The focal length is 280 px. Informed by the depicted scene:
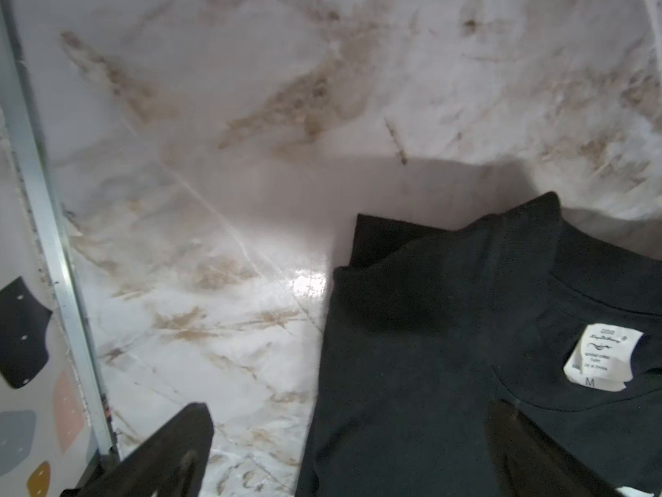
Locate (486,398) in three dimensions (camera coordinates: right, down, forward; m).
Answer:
(0.078, 0.070, 0.131)

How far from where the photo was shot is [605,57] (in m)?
0.098

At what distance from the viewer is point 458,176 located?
0.115 meters

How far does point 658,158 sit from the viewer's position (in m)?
0.112

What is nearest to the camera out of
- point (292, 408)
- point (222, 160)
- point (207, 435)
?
point (207, 435)

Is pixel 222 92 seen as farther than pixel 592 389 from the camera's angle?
No

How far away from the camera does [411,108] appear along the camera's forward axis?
10.6cm

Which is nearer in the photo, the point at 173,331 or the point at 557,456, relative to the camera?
the point at 557,456

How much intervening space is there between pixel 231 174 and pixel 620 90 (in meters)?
0.157

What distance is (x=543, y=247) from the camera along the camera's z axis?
0.334 ft

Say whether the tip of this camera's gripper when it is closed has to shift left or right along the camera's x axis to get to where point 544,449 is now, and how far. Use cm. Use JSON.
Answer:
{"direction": "right", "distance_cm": 4.7}

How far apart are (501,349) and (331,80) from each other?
0.415 ft

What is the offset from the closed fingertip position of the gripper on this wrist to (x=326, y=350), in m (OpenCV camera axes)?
(-0.009, -0.009, 0.033)

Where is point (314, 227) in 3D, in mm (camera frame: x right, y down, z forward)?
(-7, -8, 122)

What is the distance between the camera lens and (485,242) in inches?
3.99

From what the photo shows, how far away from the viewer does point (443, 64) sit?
0.101 meters

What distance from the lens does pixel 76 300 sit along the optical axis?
13.7cm

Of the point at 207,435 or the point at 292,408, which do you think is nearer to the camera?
the point at 207,435

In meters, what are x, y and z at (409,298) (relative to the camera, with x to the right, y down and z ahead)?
(0.032, 0.019, 0.108)

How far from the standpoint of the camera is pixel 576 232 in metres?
0.111

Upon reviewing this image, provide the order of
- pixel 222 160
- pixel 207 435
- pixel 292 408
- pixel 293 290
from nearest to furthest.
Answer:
pixel 207 435 → pixel 222 160 → pixel 293 290 → pixel 292 408

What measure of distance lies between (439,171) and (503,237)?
0.035 metres

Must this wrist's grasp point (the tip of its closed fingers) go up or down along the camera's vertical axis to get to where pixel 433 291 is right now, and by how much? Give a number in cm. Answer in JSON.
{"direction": "up", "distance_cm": 3.7}

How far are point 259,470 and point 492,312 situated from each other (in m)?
0.171

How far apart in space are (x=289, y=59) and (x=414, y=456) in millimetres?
184

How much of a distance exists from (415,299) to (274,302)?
6.8 cm

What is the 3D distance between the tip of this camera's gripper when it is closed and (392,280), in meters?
0.047
